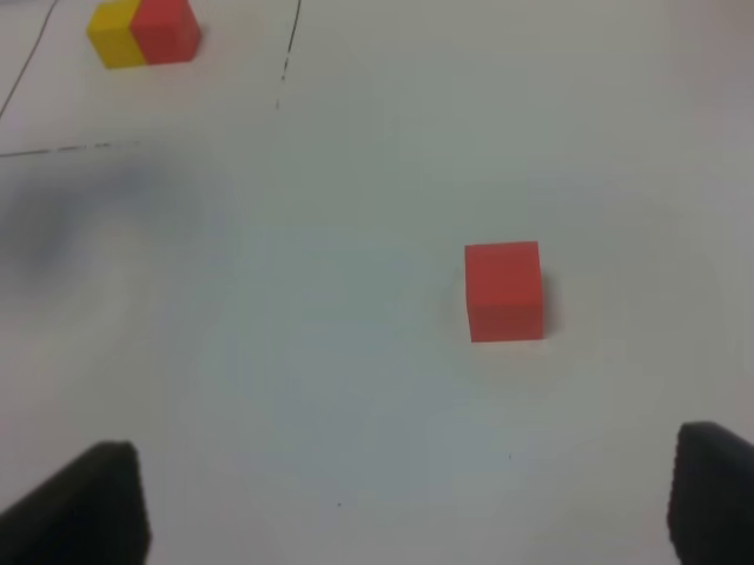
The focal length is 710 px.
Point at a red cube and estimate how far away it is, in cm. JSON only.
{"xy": [506, 291], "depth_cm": 33.8}
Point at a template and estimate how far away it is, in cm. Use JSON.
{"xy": [145, 31], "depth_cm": 53.3}
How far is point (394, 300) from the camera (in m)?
0.389
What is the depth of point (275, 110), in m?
0.506
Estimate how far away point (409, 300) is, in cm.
38.8
